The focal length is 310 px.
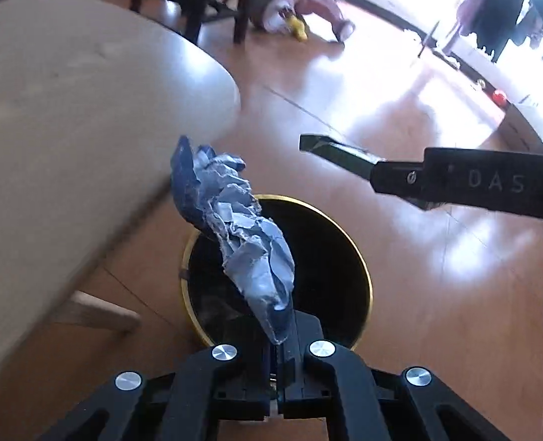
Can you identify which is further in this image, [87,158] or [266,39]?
[266,39]

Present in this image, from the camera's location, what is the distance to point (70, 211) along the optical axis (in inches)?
5.40

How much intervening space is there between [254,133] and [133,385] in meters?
0.882

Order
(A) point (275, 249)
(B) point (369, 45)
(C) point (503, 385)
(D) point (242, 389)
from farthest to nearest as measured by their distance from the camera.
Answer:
1. (B) point (369, 45)
2. (C) point (503, 385)
3. (A) point (275, 249)
4. (D) point (242, 389)

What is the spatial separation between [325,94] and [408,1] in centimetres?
237.5

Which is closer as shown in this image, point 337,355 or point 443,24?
point 337,355

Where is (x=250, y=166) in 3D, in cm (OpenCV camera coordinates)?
(-5.5, -14.5, 81.6)

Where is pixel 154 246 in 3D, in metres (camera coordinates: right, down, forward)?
(-0.244, 0.055, 0.611)

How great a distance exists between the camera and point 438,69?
83.66 inches

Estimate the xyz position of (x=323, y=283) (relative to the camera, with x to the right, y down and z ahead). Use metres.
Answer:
(0.086, 0.104, 0.501)

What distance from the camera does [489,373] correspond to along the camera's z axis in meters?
0.683

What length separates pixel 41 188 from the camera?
13.7 centimetres

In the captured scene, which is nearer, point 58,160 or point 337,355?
point 337,355

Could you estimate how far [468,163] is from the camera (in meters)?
0.099

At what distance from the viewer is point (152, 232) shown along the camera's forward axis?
0.627 meters

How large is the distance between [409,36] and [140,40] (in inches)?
119.89

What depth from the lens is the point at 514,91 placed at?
2.221 meters

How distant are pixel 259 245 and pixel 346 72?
1514 mm

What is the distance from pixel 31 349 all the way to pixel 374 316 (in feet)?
2.462

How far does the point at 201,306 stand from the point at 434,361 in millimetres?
605

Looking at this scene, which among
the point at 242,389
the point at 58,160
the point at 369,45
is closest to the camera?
the point at 242,389

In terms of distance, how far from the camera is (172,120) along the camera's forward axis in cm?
19.3

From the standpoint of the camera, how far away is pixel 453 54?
235.3cm
